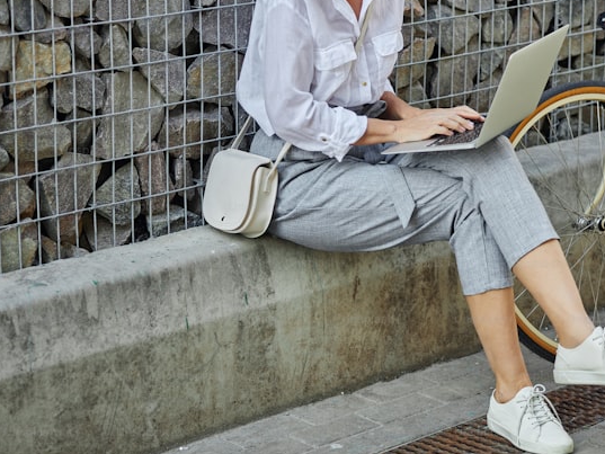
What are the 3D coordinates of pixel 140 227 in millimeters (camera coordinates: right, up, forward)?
(-474, 1, 4296)

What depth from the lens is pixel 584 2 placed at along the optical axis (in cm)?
533

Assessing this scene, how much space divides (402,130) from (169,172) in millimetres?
711

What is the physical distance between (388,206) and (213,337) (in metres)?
0.61

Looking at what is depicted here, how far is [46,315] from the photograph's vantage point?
3797mm

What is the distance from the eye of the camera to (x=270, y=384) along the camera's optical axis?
14.2 ft

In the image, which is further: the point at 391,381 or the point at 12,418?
the point at 391,381

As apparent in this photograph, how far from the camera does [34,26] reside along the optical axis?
12.7 feet

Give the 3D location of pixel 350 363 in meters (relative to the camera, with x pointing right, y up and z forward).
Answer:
(0.15, -0.42, 4.51)

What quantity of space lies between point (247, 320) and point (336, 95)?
698 mm

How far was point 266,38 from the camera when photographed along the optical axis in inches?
159

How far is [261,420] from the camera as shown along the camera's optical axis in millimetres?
4329

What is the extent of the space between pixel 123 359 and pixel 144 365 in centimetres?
8

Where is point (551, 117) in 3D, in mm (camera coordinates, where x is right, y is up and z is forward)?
(899, 394, 5217)

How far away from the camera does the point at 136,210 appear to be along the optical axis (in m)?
4.24

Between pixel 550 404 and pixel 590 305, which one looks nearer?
pixel 550 404

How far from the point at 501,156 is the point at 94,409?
1321 mm

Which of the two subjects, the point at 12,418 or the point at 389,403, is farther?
the point at 389,403

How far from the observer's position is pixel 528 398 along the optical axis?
4.09 metres

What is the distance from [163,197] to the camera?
14.0 ft

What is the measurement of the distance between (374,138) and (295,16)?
0.41 metres
